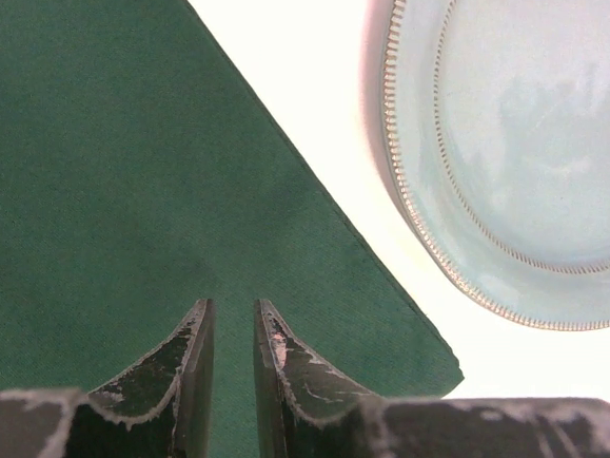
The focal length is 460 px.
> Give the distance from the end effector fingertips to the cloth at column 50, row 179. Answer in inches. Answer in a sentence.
Distance from the claw tips to the cloth at column 50, row 179 is estimated at 3.1in.
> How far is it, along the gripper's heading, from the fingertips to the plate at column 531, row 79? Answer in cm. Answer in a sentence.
Along where the gripper points, the separation between its tips and the plate at column 531, row 79 is 9.8cm.
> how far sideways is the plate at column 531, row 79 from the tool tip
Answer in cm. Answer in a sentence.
The left/right gap between the gripper fingers and the plate at column 531, row 79 measures 12.8cm right.
